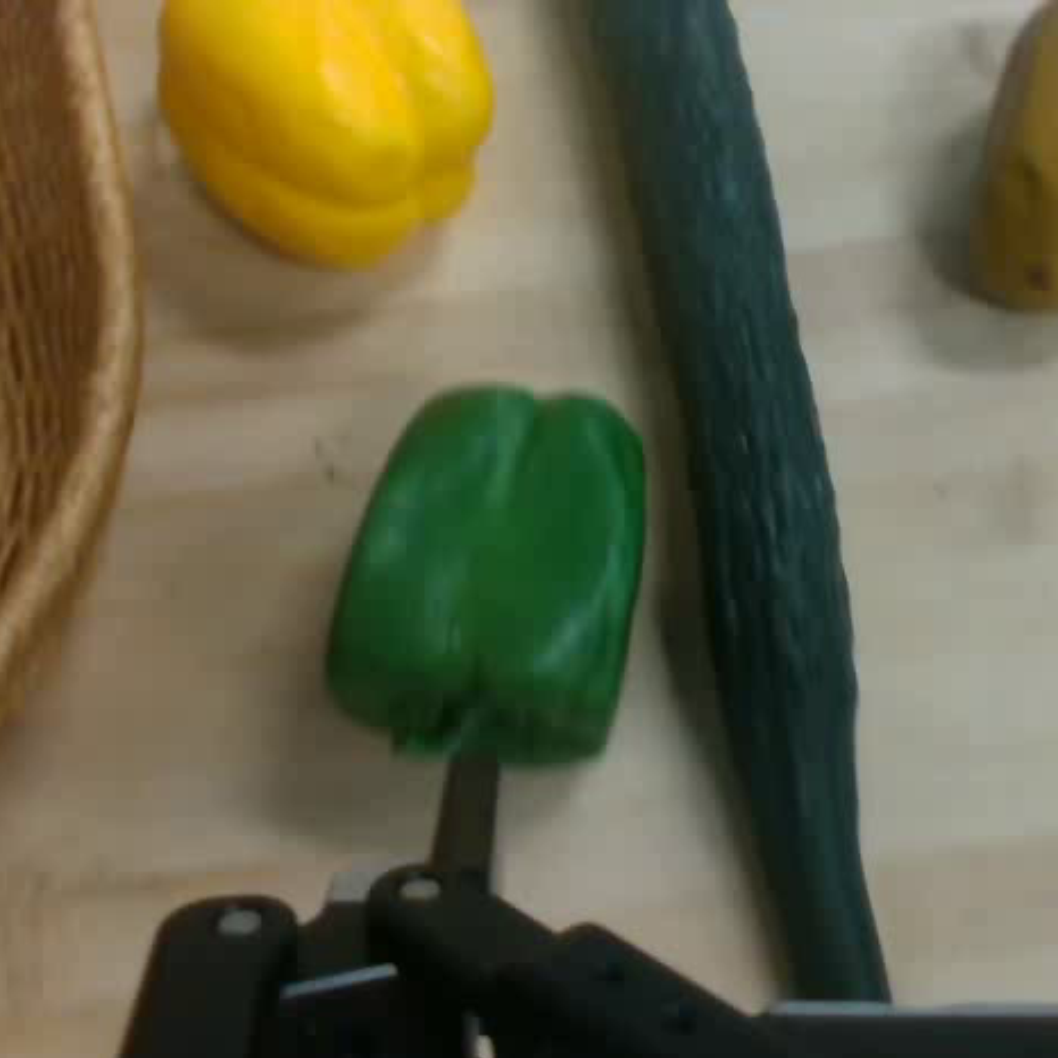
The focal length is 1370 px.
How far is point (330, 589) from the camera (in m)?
0.34
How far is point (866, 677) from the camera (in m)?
0.34
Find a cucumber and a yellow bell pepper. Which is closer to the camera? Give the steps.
Cucumber: pixel (668, 55), depth ≈ 36.3 cm
Yellow bell pepper: pixel (330, 119), depth ≈ 31.8 cm
Depths: 31.8 < 36.3
Closer: yellow bell pepper
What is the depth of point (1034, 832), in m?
0.33
